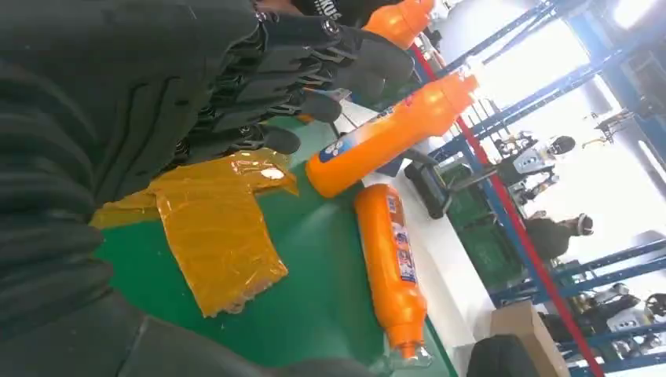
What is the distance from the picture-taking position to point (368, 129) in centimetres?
44.2

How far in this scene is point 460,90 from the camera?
37.8cm

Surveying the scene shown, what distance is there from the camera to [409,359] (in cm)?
40.0

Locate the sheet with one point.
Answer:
(215,236)

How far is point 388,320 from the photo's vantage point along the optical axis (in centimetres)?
41.3

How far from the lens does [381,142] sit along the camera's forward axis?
1.420 feet

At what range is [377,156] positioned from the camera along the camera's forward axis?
443 millimetres

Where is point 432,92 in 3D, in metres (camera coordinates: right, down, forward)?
(0.109, -0.114, 0.391)

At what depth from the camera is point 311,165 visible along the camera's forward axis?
0.474m

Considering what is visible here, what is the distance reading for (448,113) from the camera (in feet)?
1.280
